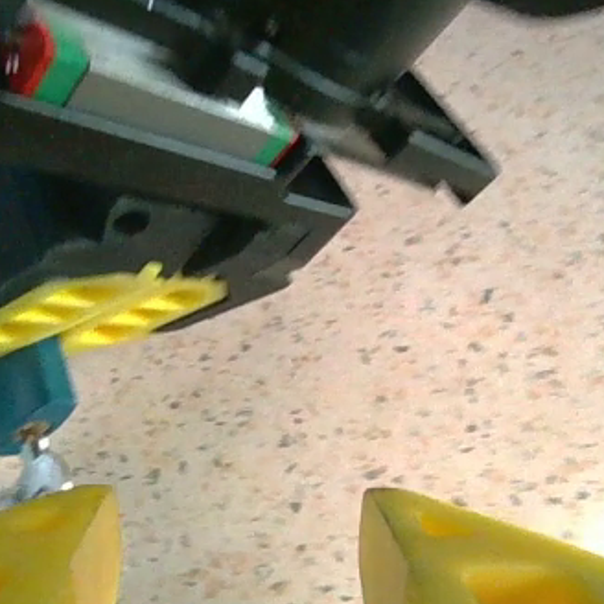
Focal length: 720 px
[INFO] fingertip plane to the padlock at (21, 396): 4.9cm
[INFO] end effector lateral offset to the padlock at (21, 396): left 4.5cm
